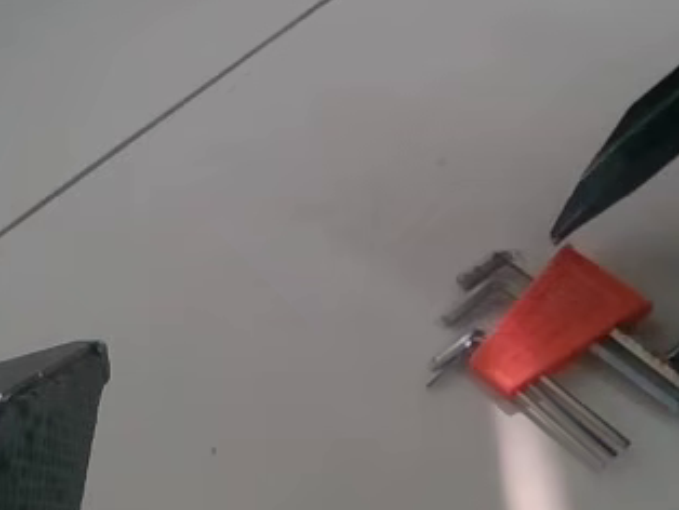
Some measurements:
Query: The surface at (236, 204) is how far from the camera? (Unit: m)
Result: around 0.271 metres
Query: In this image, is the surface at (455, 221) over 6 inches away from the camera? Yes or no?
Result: yes
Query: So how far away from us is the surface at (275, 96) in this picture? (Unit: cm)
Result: around 30.6 centimetres
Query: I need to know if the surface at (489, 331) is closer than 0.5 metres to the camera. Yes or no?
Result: yes
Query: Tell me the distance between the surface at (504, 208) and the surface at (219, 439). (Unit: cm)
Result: around 11.1 centimetres
